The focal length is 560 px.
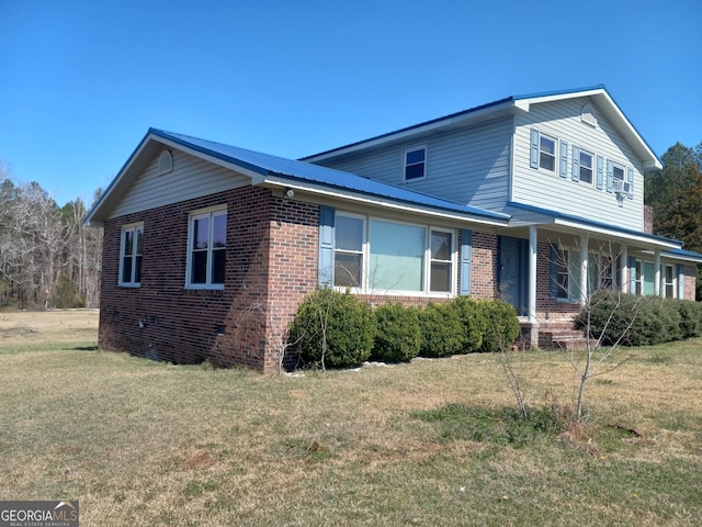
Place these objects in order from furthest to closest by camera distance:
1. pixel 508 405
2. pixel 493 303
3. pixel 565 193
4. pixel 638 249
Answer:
pixel 638 249, pixel 565 193, pixel 493 303, pixel 508 405

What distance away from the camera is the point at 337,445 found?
5227 mm

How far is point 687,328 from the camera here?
1631 cm

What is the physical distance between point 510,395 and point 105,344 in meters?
11.4

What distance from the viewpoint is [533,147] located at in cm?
1466

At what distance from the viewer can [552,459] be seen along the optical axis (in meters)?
4.77

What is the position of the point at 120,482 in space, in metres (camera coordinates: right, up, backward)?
(-1.81, -1.71, -4.35)

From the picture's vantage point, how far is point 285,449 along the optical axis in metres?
5.13

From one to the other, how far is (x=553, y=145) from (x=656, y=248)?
6260 millimetres

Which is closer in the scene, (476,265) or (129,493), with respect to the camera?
(129,493)

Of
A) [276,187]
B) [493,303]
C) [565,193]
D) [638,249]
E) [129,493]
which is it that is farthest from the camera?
[638,249]

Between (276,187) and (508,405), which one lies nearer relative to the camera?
(508,405)

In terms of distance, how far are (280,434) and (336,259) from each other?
5.47 metres

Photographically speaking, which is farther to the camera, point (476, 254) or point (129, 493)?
point (476, 254)

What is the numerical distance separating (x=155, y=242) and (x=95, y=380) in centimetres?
474

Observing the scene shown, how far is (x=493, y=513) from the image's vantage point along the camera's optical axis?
3713 millimetres

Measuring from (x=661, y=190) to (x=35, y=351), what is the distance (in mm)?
52405

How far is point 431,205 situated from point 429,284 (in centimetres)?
185

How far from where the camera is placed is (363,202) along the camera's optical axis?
10.5 metres

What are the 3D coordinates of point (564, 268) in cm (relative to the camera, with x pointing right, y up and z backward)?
(637, -15, -1658)

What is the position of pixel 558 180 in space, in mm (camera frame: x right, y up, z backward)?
(5836, 2325, -15602)

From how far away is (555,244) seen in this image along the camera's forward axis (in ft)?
55.1

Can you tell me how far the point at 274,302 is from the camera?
9.47 metres
